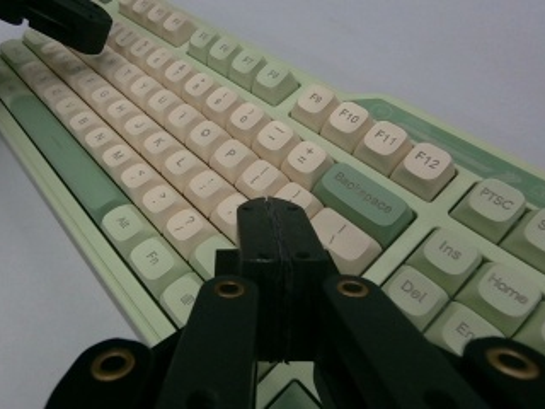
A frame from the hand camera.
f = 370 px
Compared with the left side of the image, does the right side show less or more of the wide backspace key at (363,203)?
More.

Cutting the photo along a vertical line between the wide backspace key at (363,203) and the long space bar, which half, left or right, would the wide backspace key at (363,203) end up in?
Right.

If you stood beside the camera facing the same way as the lens, which side is the long space bar on, right or left?
Left.

